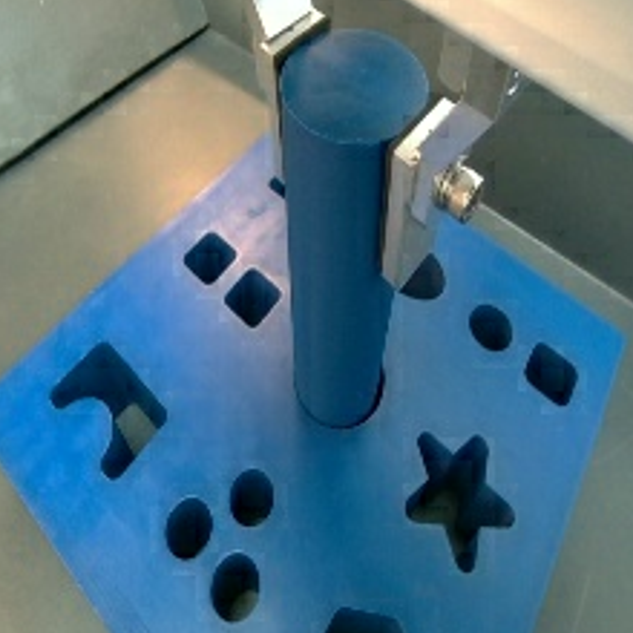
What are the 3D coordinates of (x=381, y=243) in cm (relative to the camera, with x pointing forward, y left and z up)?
(13.0, -1.9, 1.6)

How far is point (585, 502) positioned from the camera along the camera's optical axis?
24.6 centimetres

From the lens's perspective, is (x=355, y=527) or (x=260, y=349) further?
(x=260, y=349)

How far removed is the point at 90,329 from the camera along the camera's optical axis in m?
0.227

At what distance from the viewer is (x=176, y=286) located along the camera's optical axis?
241 mm

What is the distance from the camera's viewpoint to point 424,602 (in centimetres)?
17.6

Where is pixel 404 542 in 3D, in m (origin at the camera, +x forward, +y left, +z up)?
(0.185, -0.036, -0.070)

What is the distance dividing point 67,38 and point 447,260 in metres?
0.344

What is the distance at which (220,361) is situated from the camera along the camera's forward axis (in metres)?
0.221

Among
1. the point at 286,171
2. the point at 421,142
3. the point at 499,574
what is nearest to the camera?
the point at 421,142

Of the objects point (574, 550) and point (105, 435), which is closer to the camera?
point (105, 435)

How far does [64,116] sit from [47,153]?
1.20 inches

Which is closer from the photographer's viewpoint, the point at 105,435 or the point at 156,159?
the point at 105,435

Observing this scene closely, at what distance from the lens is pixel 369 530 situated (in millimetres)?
187

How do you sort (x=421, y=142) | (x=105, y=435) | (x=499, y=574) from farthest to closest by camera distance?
(x=105, y=435) → (x=499, y=574) → (x=421, y=142)

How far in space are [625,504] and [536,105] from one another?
19.4 cm

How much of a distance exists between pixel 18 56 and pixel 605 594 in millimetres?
481

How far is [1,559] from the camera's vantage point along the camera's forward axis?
226mm

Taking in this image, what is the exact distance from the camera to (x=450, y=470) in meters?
0.221

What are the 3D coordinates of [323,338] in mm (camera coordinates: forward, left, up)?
(158, -3, -6)

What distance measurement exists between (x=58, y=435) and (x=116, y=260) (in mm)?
133

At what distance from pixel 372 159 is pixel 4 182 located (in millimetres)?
347

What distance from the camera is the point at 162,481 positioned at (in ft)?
0.636
